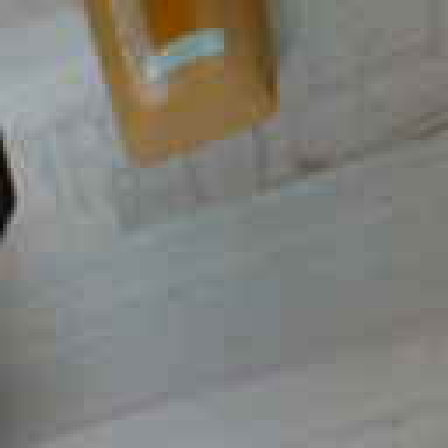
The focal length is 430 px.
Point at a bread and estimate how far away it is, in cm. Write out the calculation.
Location: (183, 71)
Edge pixels: (106, 85), (267, 38)
Apparent span = sqrt((267 - 106)^2 + (85 - 38)^2) = 168 px
Real span ≈ 4.2 cm
Distance from the camera = focal length * real span / apparent span = 430 * 4.2 / 168 = 10.8 cm
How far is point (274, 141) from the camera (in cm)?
14.1
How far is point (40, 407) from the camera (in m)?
0.184
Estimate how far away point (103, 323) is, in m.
0.168
